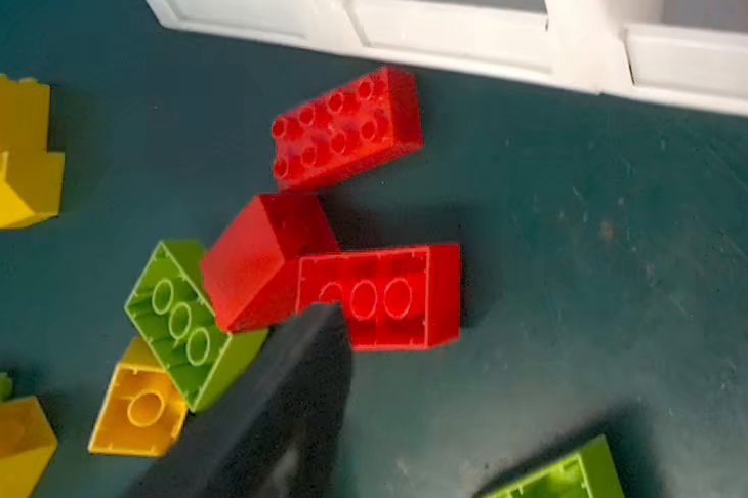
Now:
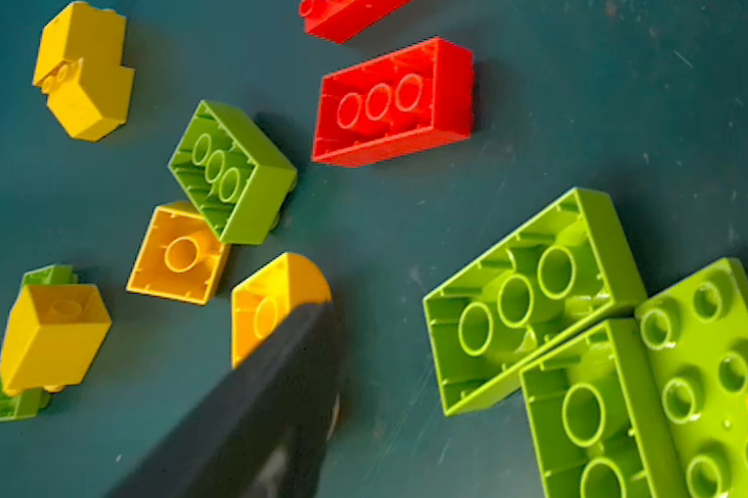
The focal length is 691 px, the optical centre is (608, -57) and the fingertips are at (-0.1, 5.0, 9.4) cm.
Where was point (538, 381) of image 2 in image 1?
out of view
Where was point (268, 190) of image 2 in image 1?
[240, 355]
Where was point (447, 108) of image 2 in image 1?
[439, 321]
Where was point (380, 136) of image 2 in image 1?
[364, 331]
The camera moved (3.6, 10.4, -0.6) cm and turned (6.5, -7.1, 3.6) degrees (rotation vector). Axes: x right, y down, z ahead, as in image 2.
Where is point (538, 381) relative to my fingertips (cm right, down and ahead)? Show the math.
Match in image 1: out of view, so can't triangulate
Depth ≈ 18.8 cm
Right of the camera ≈ -1.9 cm
Down from the camera ≈ 11.2 cm
Offset = (right, down, depth) − fingertips = (-1.9, 11.2, 18.8) − (-0.1, 5.0, 9.4) = (-1.8, 6.2, 9.4) cm
Between the fingers? no
